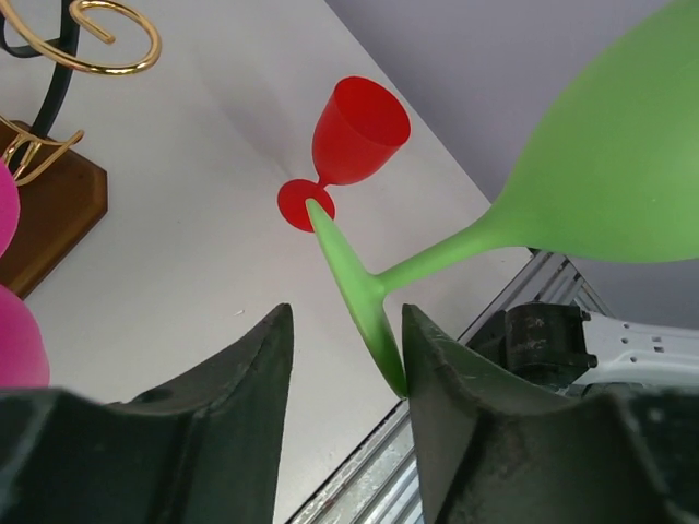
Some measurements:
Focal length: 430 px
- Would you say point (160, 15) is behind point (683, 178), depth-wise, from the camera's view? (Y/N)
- Y
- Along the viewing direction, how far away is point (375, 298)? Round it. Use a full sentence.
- Measured from the camera, point (375, 298) is 13 cm away.
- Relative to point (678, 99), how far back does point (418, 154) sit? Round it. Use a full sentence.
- Relative to the camera, point (418, 154) is deeper than point (678, 99) by 56 cm.
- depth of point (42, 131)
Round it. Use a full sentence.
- Along the camera's viewing axis, point (42, 131) is 37 cm out.
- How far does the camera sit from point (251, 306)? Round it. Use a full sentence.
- The range from the camera to point (251, 306) is 44 cm.
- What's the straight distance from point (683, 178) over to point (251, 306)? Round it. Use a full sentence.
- The 3D distance between point (683, 178) and point (251, 306) comes to 38 cm.
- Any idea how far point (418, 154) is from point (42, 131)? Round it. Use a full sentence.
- The segment joining point (418, 154) and point (42, 131) has a length of 49 cm.
